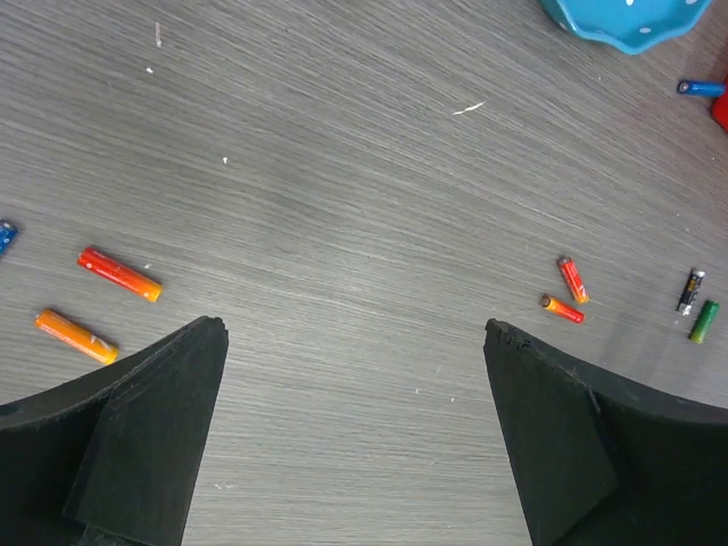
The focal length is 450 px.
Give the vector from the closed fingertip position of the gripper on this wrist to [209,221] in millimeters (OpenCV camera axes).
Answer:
(-84, -49, 101)

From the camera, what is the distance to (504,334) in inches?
5.15

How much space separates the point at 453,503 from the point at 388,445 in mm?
96

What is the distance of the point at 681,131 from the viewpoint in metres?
0.363

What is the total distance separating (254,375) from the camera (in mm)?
282

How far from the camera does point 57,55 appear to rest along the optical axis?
0.207 metres

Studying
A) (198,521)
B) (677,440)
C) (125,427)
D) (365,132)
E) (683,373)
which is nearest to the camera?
(677,440)

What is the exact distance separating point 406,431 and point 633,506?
279 mm

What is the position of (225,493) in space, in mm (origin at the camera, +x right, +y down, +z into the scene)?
(-93, 145, 295)

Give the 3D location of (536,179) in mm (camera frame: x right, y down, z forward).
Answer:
(124, -70, 323)

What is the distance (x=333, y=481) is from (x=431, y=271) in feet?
0.555

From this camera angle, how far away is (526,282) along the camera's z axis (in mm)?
344

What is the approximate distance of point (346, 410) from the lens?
31.3 centimetres

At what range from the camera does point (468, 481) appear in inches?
14.77

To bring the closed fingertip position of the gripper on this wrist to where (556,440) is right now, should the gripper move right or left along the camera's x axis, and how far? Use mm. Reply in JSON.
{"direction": "right", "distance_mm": 45}

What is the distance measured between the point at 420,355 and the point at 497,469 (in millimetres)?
146

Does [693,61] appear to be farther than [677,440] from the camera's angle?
Yes

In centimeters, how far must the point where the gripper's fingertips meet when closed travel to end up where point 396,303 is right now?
15.9

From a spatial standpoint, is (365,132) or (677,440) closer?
(677,440)

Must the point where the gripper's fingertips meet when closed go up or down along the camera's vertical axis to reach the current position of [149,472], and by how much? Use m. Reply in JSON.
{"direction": "down", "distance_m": 0.024}

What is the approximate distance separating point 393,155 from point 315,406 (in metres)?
0.174

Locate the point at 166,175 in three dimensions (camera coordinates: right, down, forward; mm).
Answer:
(-106, -53, 236)

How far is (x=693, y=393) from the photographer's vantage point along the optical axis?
46.4 centimetres

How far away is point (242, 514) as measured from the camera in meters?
0.304

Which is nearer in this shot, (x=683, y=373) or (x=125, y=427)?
(x=125, y=427)

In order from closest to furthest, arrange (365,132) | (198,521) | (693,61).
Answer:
1. (365,132)
2. (198,521)
3. (693,61)

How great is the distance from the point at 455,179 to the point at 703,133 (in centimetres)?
24.3
